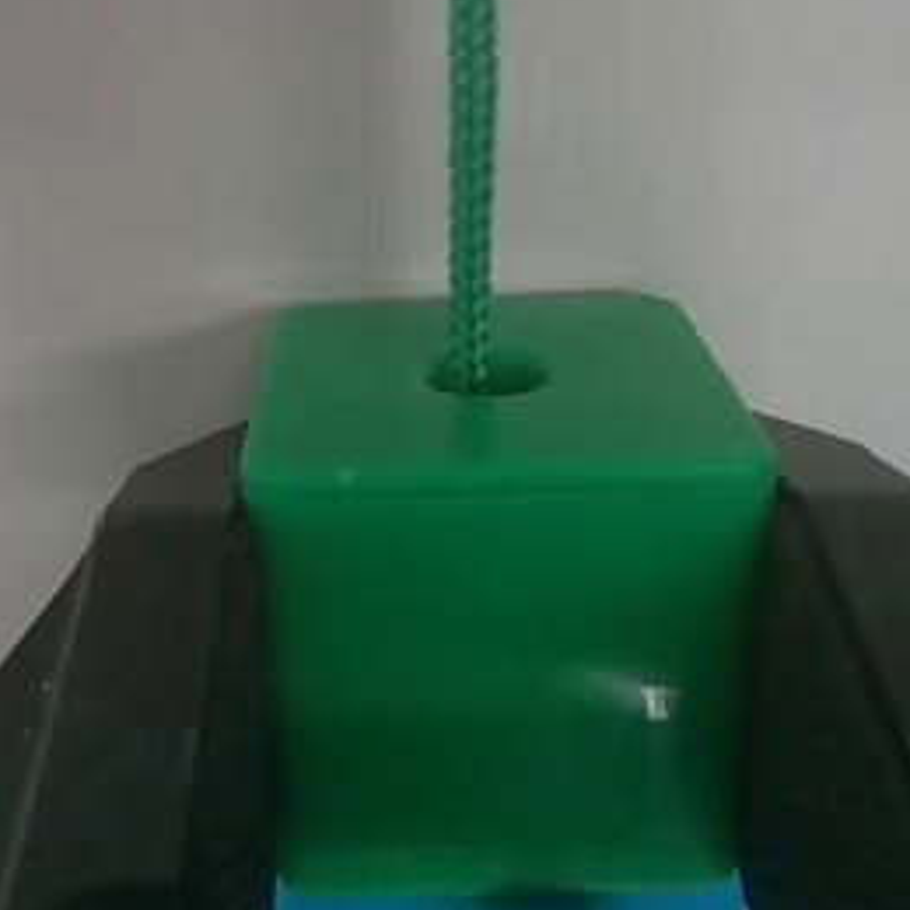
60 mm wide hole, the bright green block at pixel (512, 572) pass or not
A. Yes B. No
A
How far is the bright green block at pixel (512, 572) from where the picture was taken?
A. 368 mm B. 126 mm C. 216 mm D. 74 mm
D
